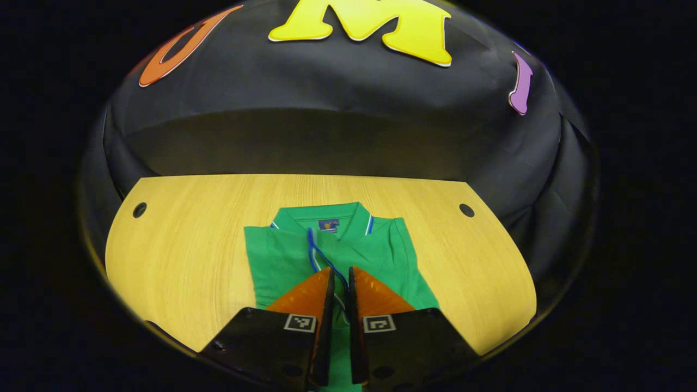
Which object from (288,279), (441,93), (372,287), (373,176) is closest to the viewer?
(372,287)

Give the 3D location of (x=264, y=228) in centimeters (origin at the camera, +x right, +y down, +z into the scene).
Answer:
(-13.0, 5.4, 25.2)

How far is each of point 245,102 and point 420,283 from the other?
17.21 inches

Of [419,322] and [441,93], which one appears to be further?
[441,93]

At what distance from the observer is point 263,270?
0.657ft

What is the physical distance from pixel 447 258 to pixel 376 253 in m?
0.140

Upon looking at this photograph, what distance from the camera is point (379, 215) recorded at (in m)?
0.317

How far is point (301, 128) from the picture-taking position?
28.4cm

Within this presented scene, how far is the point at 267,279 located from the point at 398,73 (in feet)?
1.368

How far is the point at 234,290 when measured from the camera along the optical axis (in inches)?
6.61

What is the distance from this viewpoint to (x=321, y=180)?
37.4cm

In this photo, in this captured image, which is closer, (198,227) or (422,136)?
(198,227)

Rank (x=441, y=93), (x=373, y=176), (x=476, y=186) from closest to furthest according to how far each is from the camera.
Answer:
(x=441, y=93) < (x=373, y=176) < (x=476, y=186)

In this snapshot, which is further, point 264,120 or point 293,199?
point 293,199

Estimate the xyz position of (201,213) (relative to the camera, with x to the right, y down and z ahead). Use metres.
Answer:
(-0.273, 0.031, 0.245)

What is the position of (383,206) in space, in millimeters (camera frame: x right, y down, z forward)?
(75, 18, 340)

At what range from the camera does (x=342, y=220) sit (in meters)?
0.292

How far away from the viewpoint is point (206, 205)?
10.27 inches

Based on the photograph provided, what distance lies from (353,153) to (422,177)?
21.6 cm

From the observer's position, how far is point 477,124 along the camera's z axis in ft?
0.966

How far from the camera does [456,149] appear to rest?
1.183 ft

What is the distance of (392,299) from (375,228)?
0.659 ft

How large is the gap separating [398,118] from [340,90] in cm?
12.6
